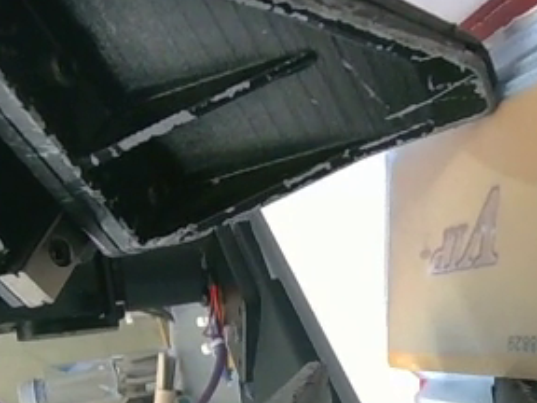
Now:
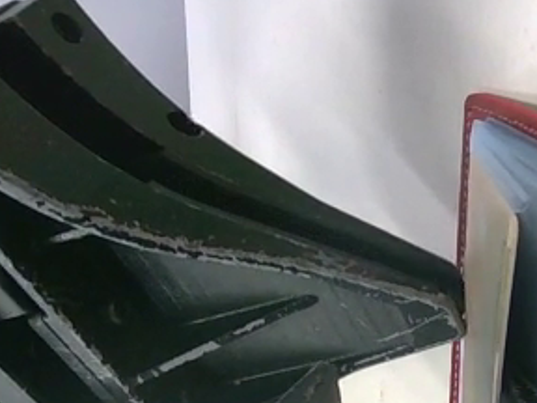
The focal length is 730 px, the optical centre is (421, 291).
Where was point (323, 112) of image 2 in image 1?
hidden
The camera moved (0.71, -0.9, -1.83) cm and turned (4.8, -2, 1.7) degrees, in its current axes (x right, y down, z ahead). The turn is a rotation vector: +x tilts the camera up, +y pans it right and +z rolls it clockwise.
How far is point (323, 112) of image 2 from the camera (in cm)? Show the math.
Same point in image 1: hidden, so can't triangulate
Depth by eye ≈ 29.8 cm
